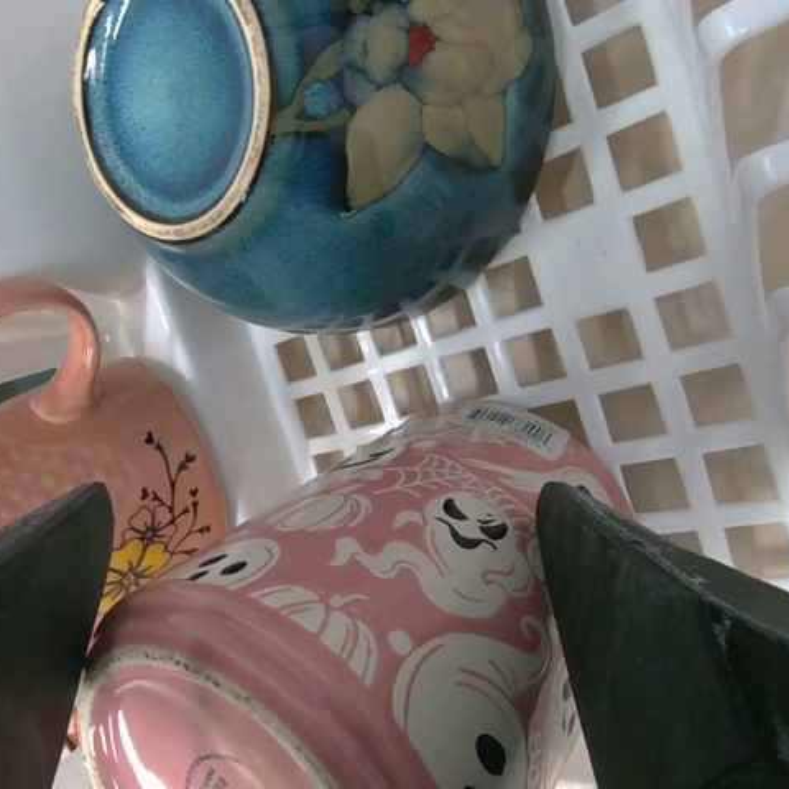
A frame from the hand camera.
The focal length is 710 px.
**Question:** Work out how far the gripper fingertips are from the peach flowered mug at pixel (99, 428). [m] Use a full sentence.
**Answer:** Measured at the fingertips, my distance to the peach flowered mug at pixel (99, 428) is 0.087 metres.

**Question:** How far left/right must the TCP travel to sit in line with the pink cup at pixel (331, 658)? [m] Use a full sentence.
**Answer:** The left-right offset of the pink cup at pixel (331, 658) with respect to the end effector is 0.002 metres right.

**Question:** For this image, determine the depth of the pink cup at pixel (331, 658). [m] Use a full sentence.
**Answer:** The depth at the pink cup at pixel (331, 658) is 0.107 metres.

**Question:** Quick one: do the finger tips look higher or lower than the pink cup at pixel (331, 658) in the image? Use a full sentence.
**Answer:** The finger tips are higher in the image.

